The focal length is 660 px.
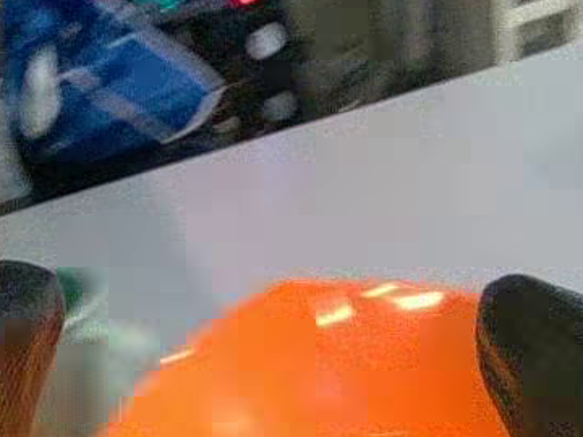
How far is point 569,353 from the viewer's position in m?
0.080

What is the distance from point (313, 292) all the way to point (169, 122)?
22.42 inches

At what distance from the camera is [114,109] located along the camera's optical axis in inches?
31.75

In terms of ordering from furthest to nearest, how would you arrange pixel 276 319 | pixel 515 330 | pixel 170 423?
pixel 276 319 → pixel 170 423 → pixel 515 330

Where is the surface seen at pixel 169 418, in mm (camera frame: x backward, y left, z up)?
(-262, 50, -82)

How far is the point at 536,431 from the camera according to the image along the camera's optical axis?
0.287ft

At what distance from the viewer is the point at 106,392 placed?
12.10 inches

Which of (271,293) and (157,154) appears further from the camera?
(157,154)

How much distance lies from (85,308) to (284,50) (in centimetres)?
81.1

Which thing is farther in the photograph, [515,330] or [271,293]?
[271,293]

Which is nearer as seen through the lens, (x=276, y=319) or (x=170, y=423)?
(x=170, y=423)

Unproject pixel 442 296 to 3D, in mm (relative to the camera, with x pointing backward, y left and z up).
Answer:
(-300, -66, -35)

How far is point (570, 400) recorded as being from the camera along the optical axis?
79mm

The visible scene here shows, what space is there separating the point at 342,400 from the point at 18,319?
240 mm

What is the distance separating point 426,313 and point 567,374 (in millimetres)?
224

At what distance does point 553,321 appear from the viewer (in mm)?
85

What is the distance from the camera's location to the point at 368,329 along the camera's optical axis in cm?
30.9

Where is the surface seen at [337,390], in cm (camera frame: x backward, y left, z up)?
(-30.2, -2.1, -7.9)

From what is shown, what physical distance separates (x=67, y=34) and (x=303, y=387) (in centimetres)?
65.9

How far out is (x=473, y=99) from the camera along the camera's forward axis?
0.823 meters

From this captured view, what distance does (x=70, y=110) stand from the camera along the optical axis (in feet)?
2.572

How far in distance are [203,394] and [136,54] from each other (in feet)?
2.124

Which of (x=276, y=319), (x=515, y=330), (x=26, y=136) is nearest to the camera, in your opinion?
(x=515, y=330)
